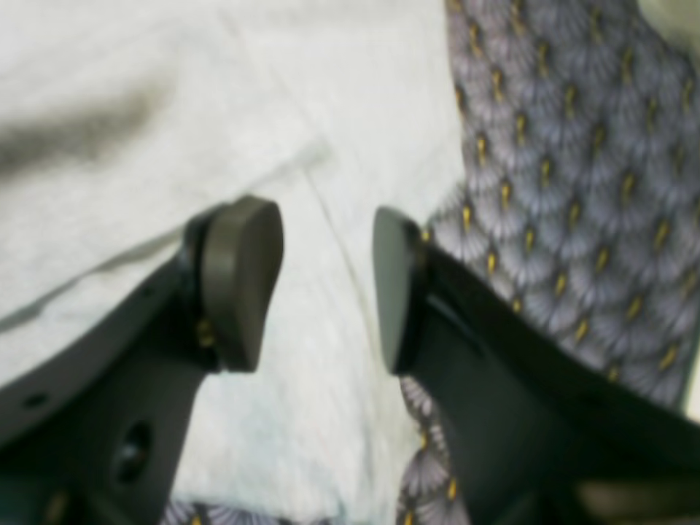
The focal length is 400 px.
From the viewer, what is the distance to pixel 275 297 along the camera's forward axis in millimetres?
183

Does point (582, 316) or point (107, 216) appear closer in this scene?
point (107, 216)

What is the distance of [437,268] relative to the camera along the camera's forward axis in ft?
0.286

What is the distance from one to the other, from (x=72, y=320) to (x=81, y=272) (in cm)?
2.1

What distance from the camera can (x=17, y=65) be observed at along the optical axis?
16.0cm

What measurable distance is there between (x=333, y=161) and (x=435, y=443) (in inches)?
5.72

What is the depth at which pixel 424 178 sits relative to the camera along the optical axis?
20.6 centimetres

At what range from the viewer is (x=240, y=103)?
18.4cm

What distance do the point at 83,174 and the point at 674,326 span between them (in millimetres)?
302

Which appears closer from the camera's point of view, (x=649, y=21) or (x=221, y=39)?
(x=221, y=39)

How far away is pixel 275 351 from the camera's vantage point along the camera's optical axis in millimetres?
182

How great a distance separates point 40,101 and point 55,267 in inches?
2.86

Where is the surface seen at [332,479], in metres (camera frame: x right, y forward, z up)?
(-0.009, 0.184, -0.100)

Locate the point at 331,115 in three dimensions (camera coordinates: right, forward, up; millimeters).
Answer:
(-10, 195, 72)

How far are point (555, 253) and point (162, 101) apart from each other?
21.0 cm

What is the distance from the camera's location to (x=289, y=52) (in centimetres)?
19.1

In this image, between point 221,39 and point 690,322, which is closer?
point 221,39

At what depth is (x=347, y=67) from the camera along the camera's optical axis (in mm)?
199

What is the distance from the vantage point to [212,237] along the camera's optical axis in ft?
0.267

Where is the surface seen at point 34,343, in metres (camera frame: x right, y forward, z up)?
(-0.132, 0.156, -0.034)

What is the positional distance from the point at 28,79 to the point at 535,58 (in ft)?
0.812
